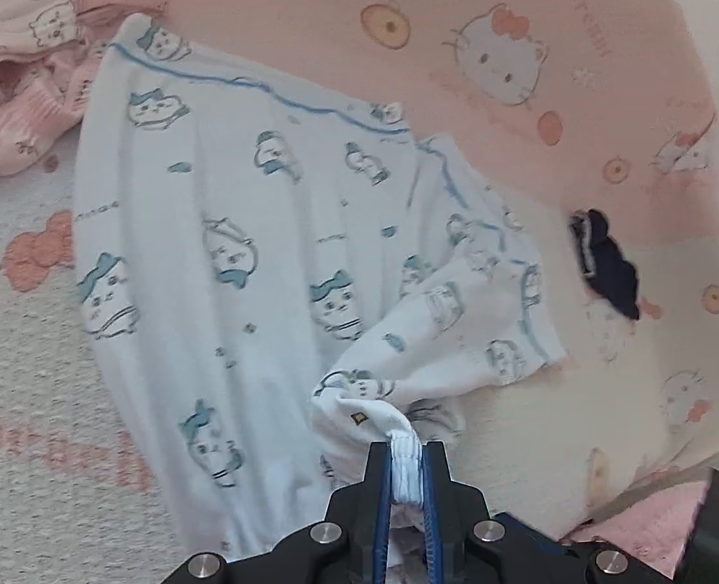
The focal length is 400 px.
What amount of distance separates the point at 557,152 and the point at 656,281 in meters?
0.33

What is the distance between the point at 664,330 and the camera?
0.57 meters

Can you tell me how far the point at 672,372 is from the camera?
53.1 centimetres

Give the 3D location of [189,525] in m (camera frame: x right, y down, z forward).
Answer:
(-0.076, 0.095, 0.137)

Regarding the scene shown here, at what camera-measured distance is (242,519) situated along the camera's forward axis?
147 mm

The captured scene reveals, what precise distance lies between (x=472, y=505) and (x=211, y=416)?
0.407ft

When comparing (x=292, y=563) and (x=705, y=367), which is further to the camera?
(x=705, y=367)

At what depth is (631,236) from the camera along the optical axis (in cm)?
63.7

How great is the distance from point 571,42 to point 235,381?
638 millimetres

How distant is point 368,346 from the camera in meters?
0.20

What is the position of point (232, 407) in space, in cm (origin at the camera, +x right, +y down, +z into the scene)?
(-5.9, 5.1, 17.0)

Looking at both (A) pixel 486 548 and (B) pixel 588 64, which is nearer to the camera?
(A) pixel 486 548

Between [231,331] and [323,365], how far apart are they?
50 mm

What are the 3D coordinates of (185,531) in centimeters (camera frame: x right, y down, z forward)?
(-7.8, 9.7, 13.5)

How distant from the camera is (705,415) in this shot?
459mm

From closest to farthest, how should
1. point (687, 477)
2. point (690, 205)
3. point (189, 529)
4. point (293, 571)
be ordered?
point (293, 571) → point (189, 529) → point (687, 477) → point (690, 205)

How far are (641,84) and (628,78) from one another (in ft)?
0.13

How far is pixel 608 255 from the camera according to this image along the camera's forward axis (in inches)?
20.83

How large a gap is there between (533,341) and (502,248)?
8.9 centimetres

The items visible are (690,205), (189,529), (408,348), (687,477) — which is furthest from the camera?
(690,205)

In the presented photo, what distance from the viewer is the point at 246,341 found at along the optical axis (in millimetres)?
189

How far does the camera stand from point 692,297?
55.0cm
